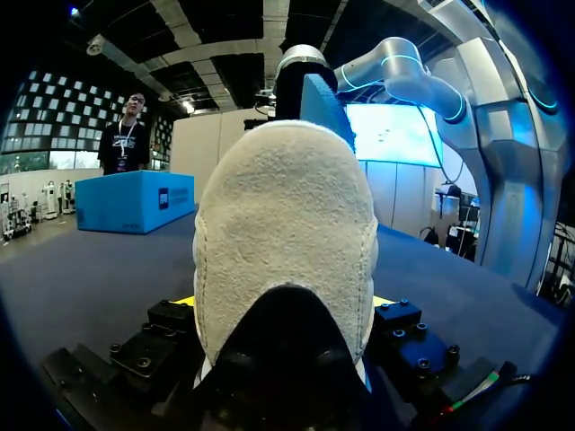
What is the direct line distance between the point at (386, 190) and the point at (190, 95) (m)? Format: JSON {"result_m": 5.62}
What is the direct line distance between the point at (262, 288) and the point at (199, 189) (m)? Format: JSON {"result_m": 2.64}
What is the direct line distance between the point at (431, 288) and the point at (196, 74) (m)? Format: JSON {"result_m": 5.48}
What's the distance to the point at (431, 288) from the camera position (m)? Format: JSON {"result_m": 0.17}
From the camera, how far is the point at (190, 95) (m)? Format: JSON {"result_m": 4.19}
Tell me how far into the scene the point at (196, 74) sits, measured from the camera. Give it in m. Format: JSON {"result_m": 3.33}
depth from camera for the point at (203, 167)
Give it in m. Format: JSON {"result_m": 2.32}
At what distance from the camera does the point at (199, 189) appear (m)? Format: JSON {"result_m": 2.38}
